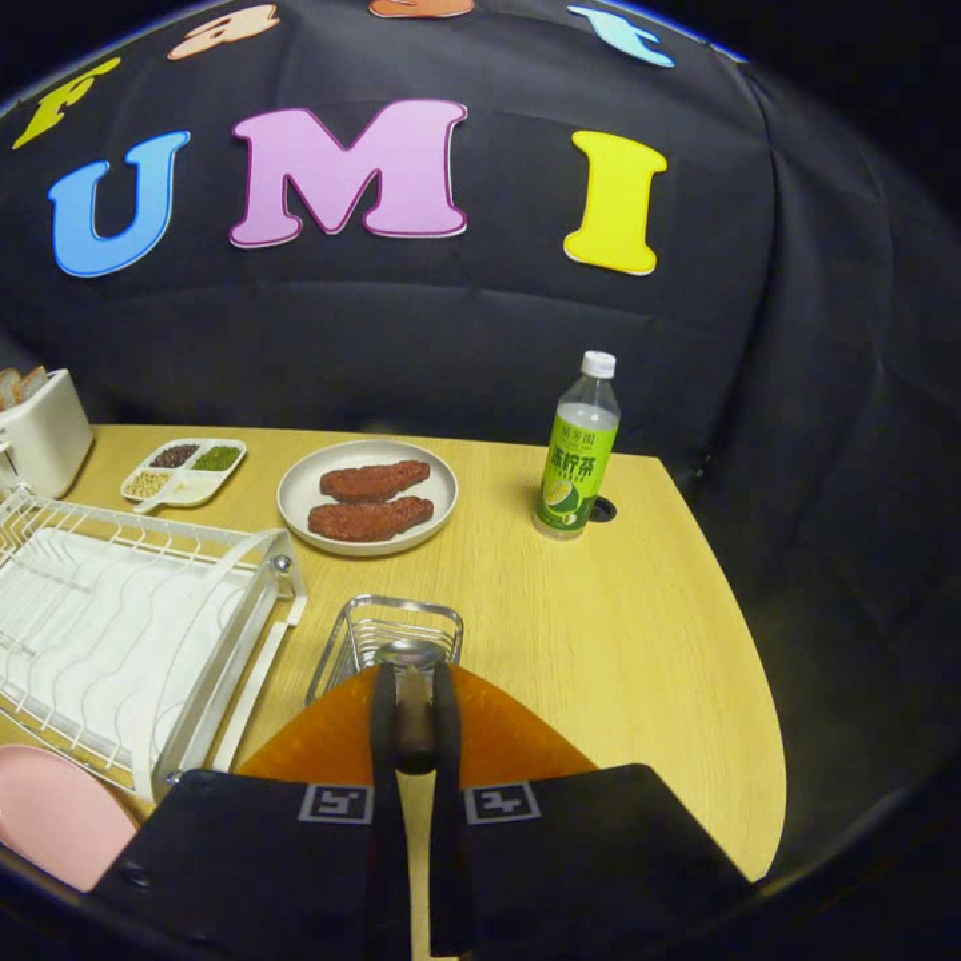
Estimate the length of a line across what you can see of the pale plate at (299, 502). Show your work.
Physical span ≈ 19.9 cm
Opposite edges: (278, 497), (457, 497)
Span in the image = 457 − 278 = 179 px
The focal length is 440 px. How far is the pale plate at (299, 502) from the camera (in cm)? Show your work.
Depth = focal length × physical span ÷ span in the image = 440 × 19.9 ÷ 179 = 48.9 cm
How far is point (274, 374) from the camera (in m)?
0.64
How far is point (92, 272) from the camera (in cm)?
49.3
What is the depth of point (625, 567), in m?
0.40
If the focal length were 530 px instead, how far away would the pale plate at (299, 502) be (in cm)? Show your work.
Depth = focal length × physical span ÷ span in the image = 530 × 19.9 ÷ 179 = 58.9 cm
